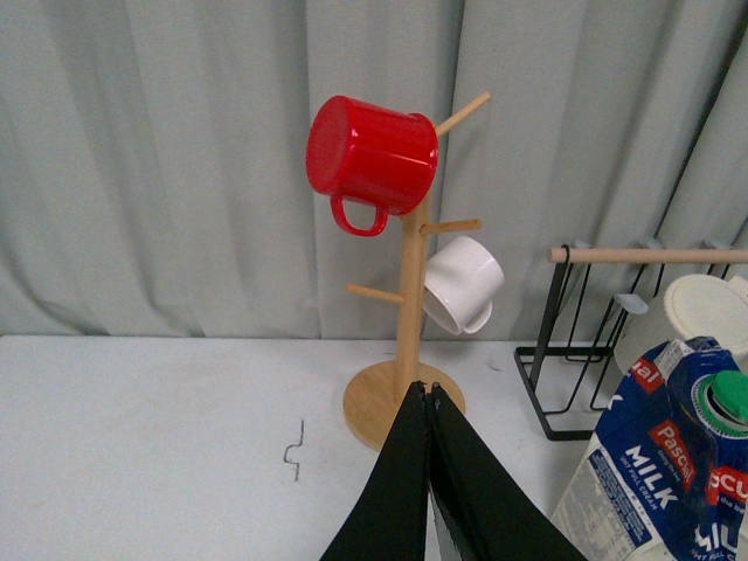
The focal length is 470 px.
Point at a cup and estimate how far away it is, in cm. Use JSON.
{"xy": [463, 274], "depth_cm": 40.7}
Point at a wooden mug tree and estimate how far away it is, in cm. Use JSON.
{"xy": [375, 392], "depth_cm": 48.0}
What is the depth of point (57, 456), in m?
0.423
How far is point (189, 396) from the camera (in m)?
0.490
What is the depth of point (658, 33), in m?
0.375
